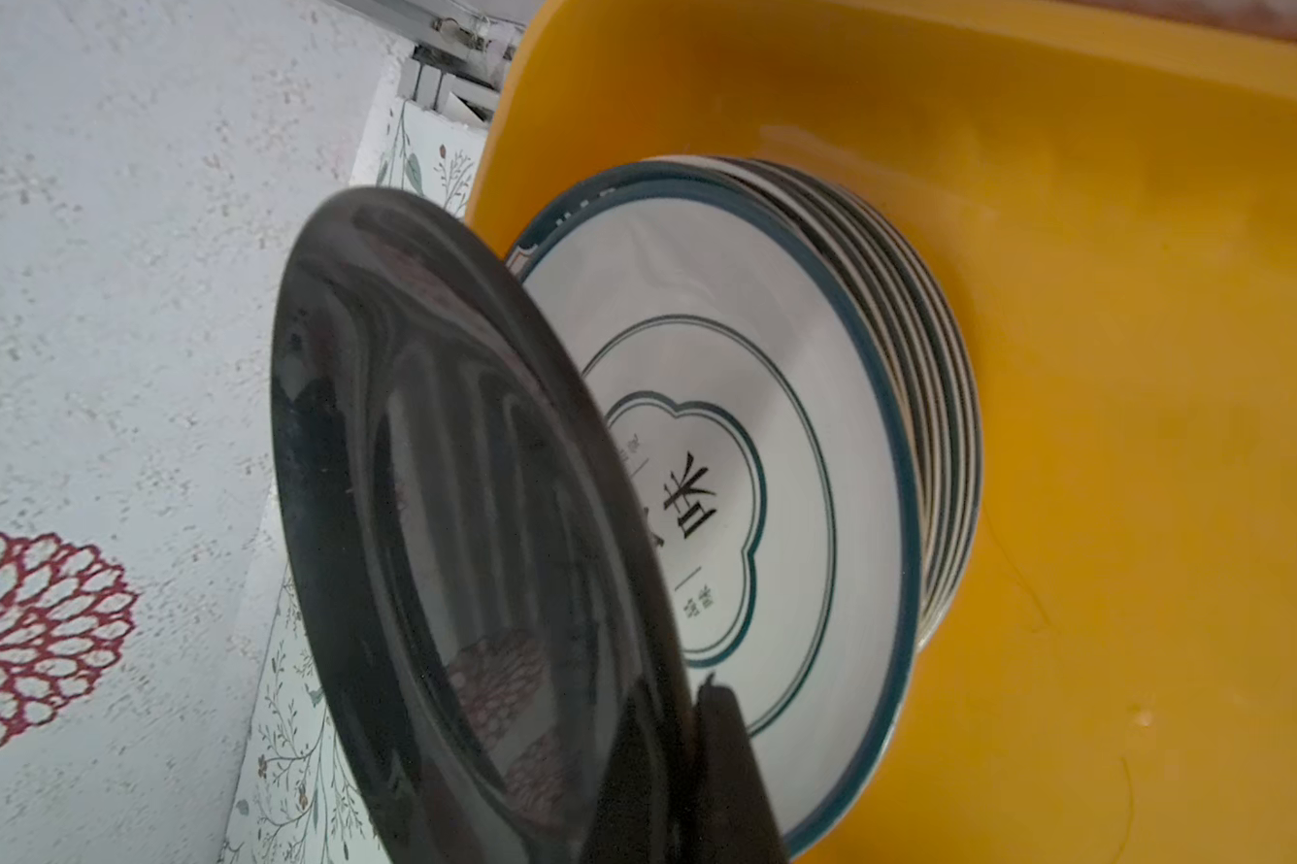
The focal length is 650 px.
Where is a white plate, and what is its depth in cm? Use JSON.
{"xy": [700, 314], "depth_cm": 18.6}
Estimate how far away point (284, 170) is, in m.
0.448
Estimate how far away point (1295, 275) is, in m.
0.148
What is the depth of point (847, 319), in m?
0.153
